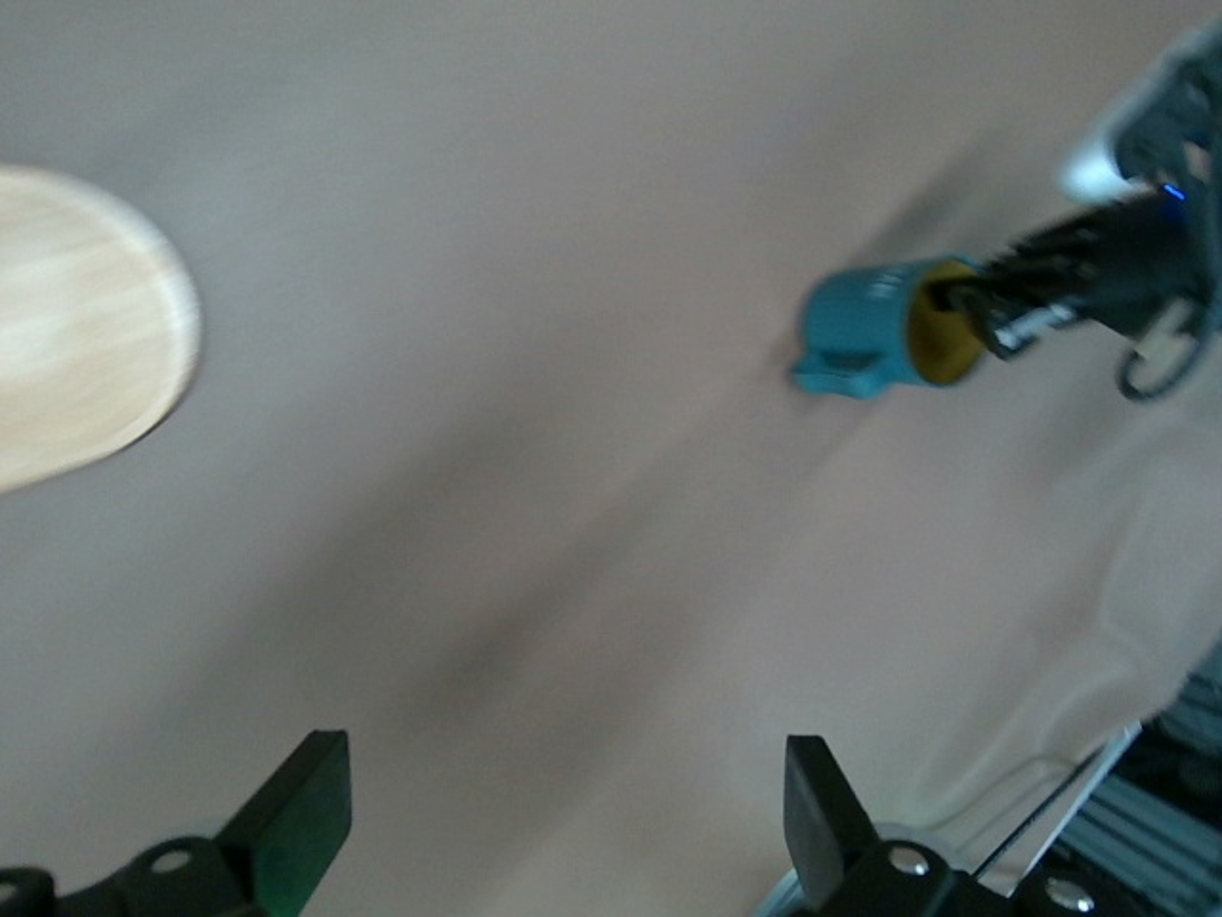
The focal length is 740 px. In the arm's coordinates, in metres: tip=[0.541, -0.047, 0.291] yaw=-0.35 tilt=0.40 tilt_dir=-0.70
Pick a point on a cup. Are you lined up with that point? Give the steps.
Cup: pixel (867, 331)
Going straight down, the gripper lands at: (413, 475)
Offset right in the image ≈ 0.269 m
Offset up in the image ≈ 0.076 m
Image right, in the arm's axes = (cos(yaw), sin(yaw)) = (cos(-0.35), sin(-0.35)) = (0.939, -0.343)
Image up, in the arm's axes = (-sin(yaw), cos(yaw)) = (0.343, 0.939)
Move = offset right × image right + offset up × image up = 0.269 × (0.939, -0.343) + 0.076 × (0.343, 0.939) = (0.279, -0.021) m
Goal = tip + move = (0.541, -0.047) + (0.279, -0.021) = (0.820, -0.068) m
Length of the move = √(0.279² + (-0.021)²) = 0.280 m
Lined up (within 0.02 m)? 0.280 ≥ 0.02, so no
